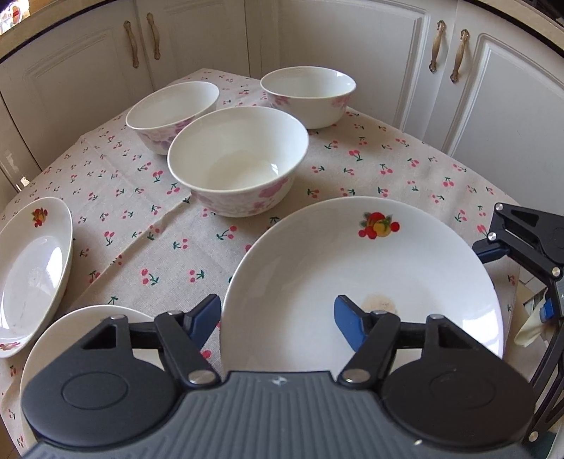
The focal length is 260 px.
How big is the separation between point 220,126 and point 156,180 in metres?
0.091

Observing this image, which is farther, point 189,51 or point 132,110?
point 189,51

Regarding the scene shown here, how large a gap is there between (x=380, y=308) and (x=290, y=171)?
11.0cm

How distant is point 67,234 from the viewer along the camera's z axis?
0.631 feet

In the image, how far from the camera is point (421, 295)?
16.5 cm

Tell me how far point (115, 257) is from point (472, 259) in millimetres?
284

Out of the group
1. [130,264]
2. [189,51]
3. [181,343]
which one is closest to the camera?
[181,343]

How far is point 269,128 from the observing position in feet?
0.726

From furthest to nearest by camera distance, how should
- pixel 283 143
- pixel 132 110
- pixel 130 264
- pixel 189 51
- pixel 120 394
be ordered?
pixel 189 51
pixel 132 110
pixel 283 143
pixel 130 264
pixel 120 394

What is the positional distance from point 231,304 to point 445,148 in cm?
69.0

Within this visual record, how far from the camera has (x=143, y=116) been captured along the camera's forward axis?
260mm

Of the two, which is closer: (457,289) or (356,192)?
(457,289)

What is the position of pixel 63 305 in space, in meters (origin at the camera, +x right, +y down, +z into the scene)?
(-0.190, 0.060, 0.168)

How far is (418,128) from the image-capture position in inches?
23.31

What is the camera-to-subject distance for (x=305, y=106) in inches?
9.45

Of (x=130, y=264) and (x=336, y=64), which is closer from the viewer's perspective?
(x=130, y=264)

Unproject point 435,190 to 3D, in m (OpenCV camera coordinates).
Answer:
(0.158, -0.048, 0.228)

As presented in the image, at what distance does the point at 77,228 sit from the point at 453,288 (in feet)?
1.139

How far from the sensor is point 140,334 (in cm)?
8.4

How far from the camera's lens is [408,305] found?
162 mm

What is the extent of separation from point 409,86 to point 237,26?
56.9 cm

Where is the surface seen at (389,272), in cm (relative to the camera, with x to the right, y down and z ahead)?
(7.9, 2.5, 17.6)

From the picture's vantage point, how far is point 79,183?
10.16 inches
